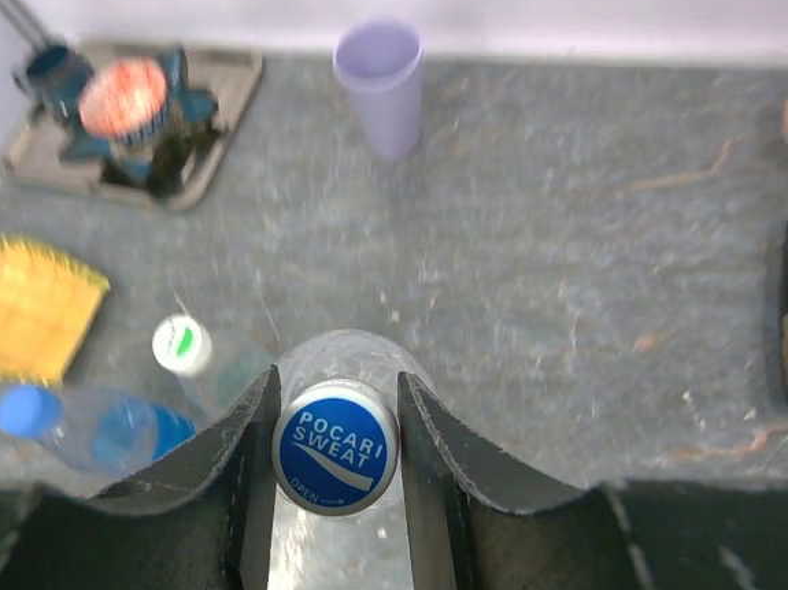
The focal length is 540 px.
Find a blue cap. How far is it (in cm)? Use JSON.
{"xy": [336, 445], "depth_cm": 12.1}
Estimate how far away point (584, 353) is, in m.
0.489
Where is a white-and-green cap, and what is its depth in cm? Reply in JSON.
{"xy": [182, 345], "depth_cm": 31.8}
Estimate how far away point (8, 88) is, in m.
0.819
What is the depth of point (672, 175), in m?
0.537
